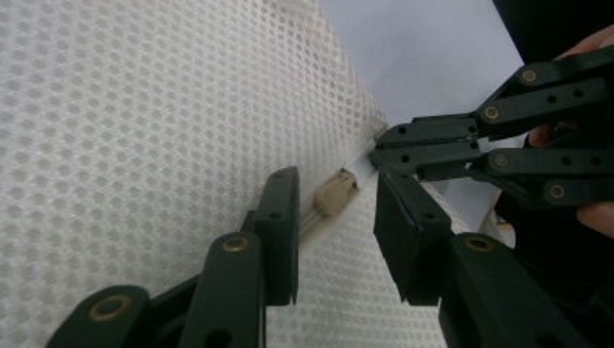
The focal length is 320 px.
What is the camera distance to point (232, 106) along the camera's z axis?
119mm

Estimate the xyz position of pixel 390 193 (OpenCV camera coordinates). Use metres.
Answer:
(0.023, 0.005, 0.087)

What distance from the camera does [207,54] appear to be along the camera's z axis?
11.7cm

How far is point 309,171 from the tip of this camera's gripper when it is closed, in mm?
20

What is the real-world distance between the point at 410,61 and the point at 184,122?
0.145m

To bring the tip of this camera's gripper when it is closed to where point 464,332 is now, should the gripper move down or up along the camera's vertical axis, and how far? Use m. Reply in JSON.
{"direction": "down", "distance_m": 0.026}

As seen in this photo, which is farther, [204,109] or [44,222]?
[204,109]

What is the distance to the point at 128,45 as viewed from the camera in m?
0.102

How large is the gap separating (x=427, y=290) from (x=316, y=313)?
5.3cm

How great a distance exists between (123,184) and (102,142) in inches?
0.54

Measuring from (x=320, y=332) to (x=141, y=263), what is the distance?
68 mm

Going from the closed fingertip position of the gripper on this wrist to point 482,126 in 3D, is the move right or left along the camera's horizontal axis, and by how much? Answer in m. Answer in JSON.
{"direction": "right", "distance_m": 0.063}

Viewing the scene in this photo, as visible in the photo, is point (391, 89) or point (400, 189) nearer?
point (400, 189)

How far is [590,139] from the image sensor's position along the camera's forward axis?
126 millimetres

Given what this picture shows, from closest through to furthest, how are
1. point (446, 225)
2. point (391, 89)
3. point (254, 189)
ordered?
point (446, 225) < point (254, 189) < point (391, 89)

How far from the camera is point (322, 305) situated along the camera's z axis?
0.385ft

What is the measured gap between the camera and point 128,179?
94 millimetres

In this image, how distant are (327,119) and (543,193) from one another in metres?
0.091

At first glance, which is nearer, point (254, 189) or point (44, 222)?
point (44, 222)

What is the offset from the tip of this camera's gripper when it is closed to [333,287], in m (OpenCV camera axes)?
(0.001, 0.037, 0.009)

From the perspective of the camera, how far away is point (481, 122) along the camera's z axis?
128 millimetres

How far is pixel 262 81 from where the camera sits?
12.8cm

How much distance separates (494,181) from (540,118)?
1.25 inches

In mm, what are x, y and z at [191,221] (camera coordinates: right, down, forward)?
(-38, 15, 103)

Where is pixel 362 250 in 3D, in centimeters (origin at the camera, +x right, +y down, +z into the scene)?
(2.3, 3.1, 12.8)

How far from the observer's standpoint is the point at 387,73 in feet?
0.582

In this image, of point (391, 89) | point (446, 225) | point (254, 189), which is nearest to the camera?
point (446, 225)
